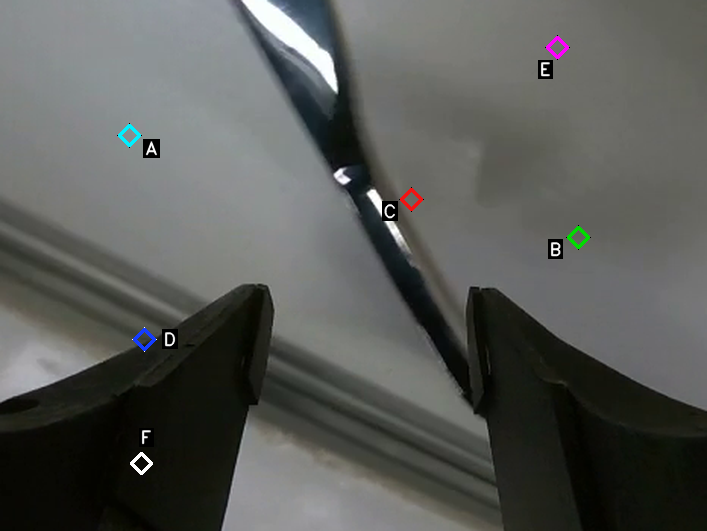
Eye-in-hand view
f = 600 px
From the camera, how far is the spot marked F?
The spot marked F sits 8.5cm from the camera.
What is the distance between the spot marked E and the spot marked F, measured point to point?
A straight line from the spot marked E to the spot marked F would be 11.9cm long.
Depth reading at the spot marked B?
Relative to the camera, the spot marked B sits at a depth of 16.4cm.
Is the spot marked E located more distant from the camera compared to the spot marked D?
No
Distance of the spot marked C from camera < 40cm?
Yes
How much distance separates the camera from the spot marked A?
The spot marked A is at a depth of 17.6cm.
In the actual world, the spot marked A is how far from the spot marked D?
distance from the spot marked A to the spot marked D is roughly 9.0cm
